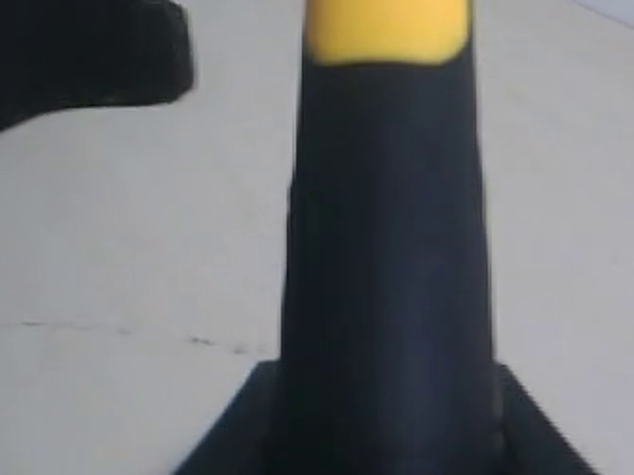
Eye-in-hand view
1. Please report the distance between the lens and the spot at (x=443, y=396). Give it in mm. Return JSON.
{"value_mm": 83}
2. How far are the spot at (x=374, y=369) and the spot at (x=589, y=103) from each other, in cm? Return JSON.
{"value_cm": 57.9}
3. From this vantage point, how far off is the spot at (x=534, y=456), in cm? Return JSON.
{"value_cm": 9.1}
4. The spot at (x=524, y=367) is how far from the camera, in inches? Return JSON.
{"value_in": 19.6}
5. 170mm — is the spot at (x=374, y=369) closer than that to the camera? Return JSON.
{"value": true}
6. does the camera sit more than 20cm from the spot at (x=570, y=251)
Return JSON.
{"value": true}
